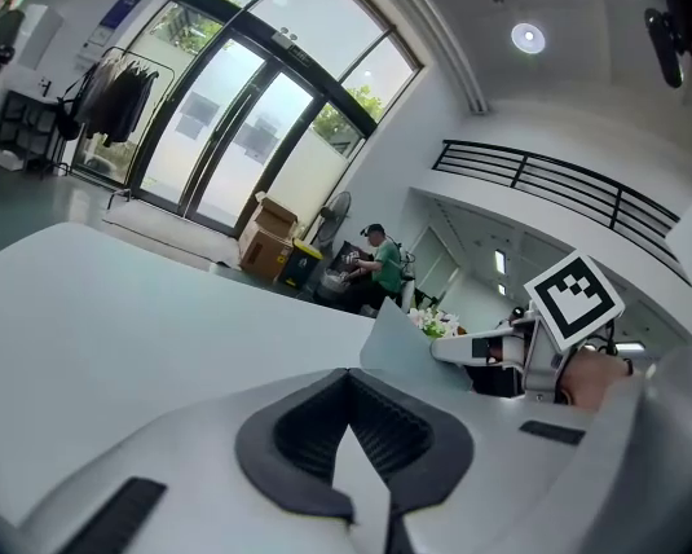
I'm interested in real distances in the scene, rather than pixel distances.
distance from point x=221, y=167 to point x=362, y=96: 2.41 m
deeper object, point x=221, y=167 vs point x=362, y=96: point x=362, y=96
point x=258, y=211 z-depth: 2.30 m
